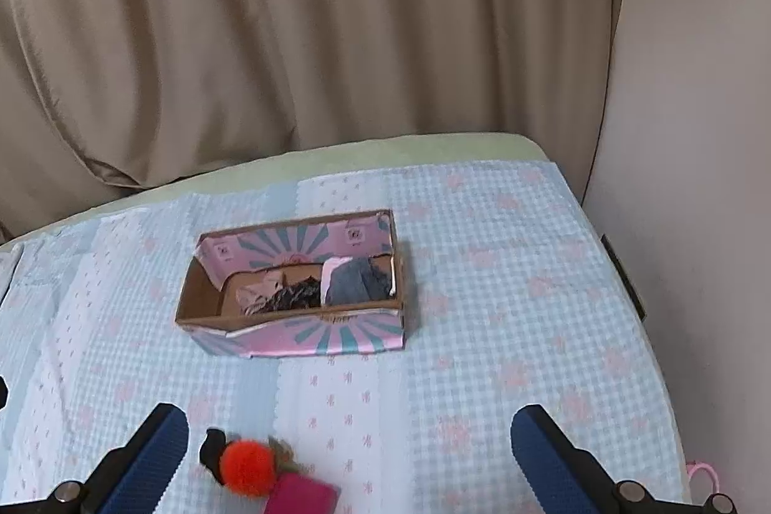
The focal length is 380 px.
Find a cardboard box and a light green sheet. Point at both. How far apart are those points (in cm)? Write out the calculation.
Cardboard box: at (230, 258), depth ≈ 62.7 cm
Light green sheet: at (434, 149), depth ≈ 80.1 cm
Difference in the image plane ≈ 48.0 cm
Depth difference = 80.1 − 62.7 = 17.4 cm
Total distance = √(difference in the image plane² + depth difference²) = √(48.0² + 17.4²) = 51.1 cm
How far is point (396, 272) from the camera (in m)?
0.488
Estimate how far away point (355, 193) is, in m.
0.736
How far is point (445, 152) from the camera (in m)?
0.783
